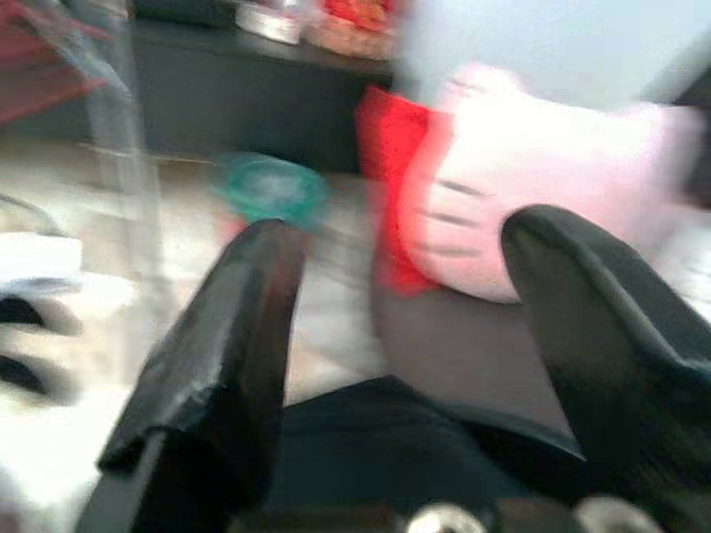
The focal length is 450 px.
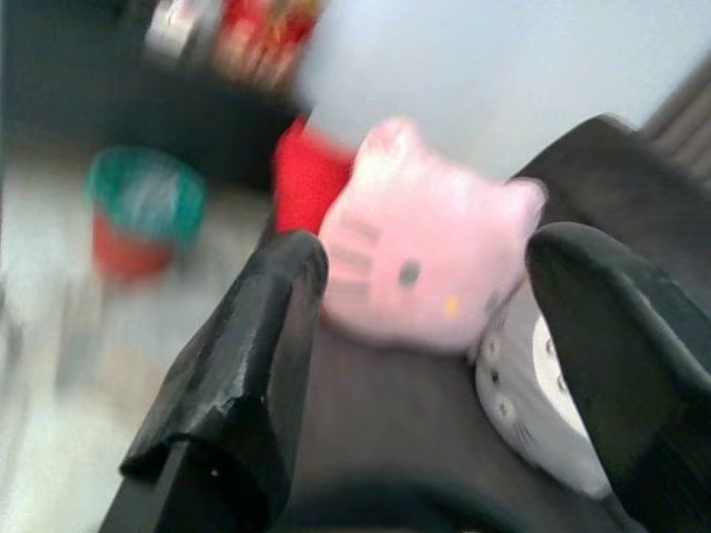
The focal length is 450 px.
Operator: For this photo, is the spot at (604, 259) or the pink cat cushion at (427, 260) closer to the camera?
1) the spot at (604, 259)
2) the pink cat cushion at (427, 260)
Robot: 1) the spot at (604, 259)
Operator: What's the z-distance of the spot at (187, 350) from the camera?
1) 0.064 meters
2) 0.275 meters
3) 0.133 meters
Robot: 1) 0.064 meters
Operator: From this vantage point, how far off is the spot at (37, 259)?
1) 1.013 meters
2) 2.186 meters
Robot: 1) 1.013 meters
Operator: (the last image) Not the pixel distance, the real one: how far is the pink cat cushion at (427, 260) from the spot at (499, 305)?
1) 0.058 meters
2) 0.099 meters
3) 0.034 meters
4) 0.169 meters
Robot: 4) 0.169 meters
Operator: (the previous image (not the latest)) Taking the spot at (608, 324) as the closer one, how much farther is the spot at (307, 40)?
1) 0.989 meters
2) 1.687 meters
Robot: 1) 0.989 meters
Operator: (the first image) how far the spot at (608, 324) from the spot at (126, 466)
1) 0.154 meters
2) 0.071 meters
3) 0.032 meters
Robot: 2) 0.071 meters
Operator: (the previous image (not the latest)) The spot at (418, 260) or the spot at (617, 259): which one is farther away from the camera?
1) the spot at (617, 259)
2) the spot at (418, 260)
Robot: 2) the spot at (418, 260)
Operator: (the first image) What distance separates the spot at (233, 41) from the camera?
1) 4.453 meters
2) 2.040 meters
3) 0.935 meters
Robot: 3) 0.935 meters
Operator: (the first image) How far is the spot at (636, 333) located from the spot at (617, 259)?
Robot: 0.015 meters
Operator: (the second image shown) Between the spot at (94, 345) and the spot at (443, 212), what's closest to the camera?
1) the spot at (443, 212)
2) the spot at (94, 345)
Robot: 1) the spot at (443, 212)
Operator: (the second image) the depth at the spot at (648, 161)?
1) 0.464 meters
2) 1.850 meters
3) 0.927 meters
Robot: 3) 0.927 meters
